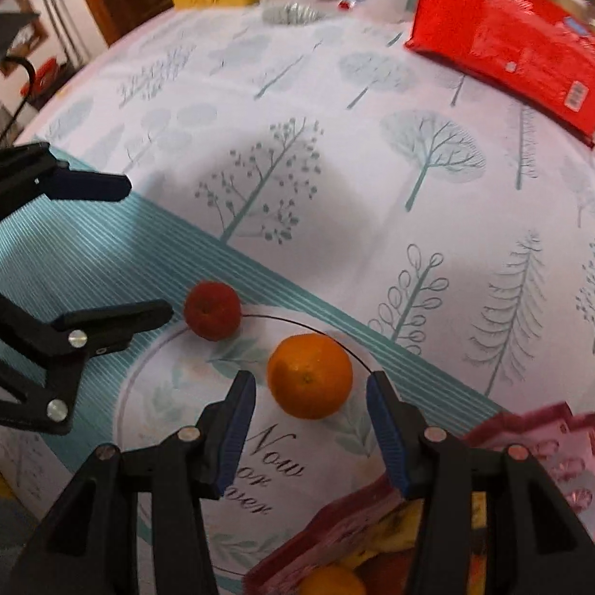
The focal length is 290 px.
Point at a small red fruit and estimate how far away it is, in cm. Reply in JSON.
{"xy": [212, 305], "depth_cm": 15.2}
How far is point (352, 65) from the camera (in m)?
0.233
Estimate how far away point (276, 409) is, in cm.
16.7
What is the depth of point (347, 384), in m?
0.143
